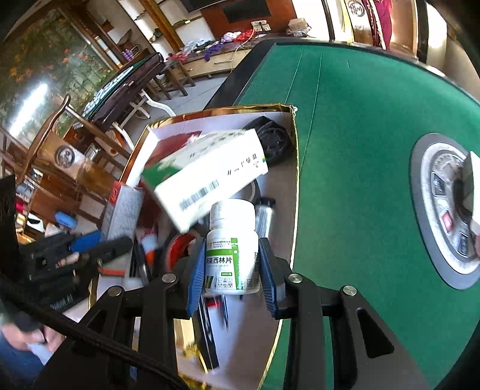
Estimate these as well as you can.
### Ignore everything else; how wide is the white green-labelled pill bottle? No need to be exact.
Close to 1 inch.

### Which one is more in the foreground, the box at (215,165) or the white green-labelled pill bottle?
Going with the white green-labelled pill bottle.

